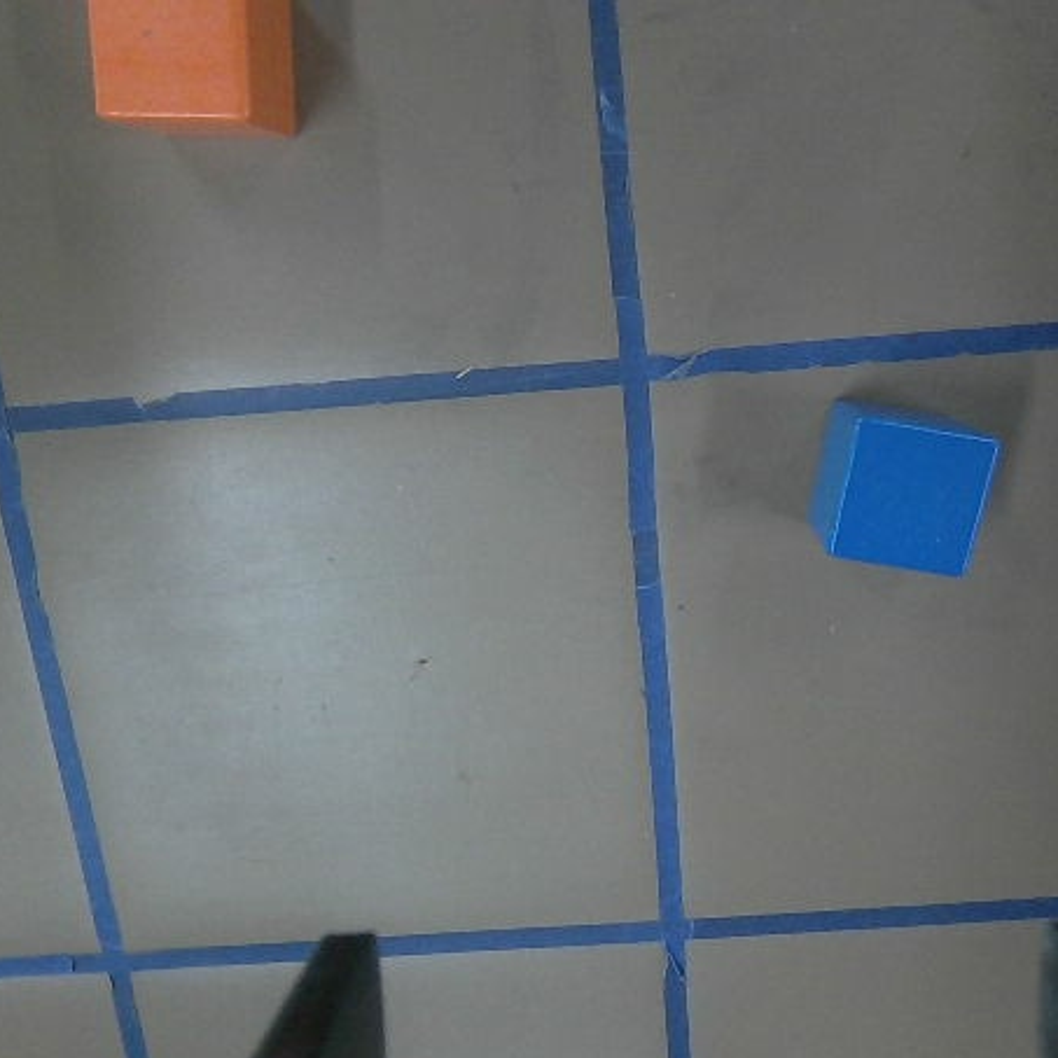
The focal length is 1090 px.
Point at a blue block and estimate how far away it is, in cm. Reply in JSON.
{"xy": [907, 477], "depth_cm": 36.3}
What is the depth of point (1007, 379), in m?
0.402
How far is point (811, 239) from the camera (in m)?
0.391
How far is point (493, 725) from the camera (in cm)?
44.2
